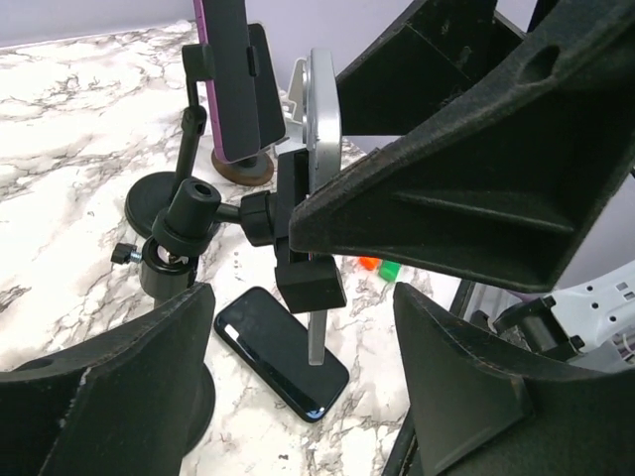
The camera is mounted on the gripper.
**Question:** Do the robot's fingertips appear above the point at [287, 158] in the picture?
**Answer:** No.

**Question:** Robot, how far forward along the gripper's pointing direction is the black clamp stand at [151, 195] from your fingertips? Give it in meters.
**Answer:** 0.25 m from the fingertips.

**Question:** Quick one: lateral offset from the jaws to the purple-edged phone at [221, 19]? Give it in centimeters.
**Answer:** Should be 7 cm left.

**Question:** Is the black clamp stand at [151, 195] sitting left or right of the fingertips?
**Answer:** I'm going with left.

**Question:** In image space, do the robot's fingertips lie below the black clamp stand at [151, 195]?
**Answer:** Yes.

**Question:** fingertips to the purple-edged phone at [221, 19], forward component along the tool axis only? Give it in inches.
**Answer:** About 10 in.

